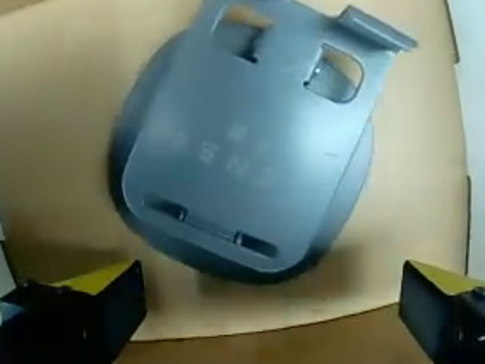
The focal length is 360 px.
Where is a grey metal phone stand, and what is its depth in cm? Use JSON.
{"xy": [242, 143], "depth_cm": 10.2}
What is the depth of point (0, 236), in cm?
11.8
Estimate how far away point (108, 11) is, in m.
0.116
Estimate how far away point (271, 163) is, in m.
0.103
